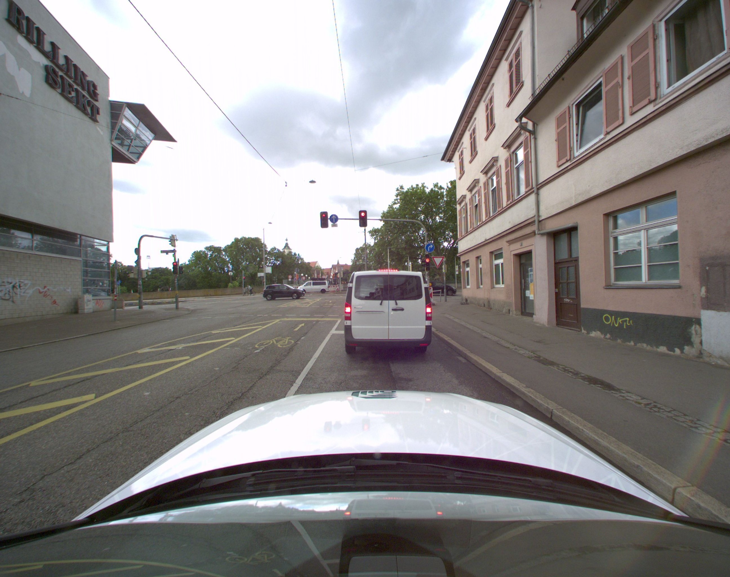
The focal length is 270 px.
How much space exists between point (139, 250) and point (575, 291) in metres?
27.5

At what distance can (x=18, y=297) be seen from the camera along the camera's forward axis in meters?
13.2

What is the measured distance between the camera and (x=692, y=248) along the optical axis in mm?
4970

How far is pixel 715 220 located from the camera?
4638mm

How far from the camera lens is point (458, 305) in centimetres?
1647

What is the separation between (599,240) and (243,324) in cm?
1172

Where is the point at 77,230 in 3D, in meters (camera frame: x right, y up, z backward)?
(-16.43, 3.10, -15.31)

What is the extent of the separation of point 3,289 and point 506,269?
2286 cm

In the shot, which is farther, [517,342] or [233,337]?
[233,337]

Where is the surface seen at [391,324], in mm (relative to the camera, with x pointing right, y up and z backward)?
(440, -753, -5578)

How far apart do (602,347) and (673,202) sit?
3.10m

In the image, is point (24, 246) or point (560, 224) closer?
point (560, 224)

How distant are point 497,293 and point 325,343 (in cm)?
947

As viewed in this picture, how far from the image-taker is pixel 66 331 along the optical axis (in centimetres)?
1092

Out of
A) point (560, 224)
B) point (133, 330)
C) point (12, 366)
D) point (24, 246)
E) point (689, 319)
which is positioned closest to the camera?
point (689, 319)

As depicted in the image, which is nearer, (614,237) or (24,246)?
(614,237)

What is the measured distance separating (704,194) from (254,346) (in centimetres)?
959

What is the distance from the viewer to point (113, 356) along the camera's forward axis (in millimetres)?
6265

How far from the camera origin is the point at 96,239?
16.8 meters

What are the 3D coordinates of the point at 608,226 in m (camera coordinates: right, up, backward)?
(5.96, 1.48, -6.83)

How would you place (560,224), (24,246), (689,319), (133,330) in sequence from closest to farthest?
1. (689,319)
2. (560,224)
3. (133,330)
4. (24,246)

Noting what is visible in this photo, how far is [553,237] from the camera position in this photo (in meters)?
8.99

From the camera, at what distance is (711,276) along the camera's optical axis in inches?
185
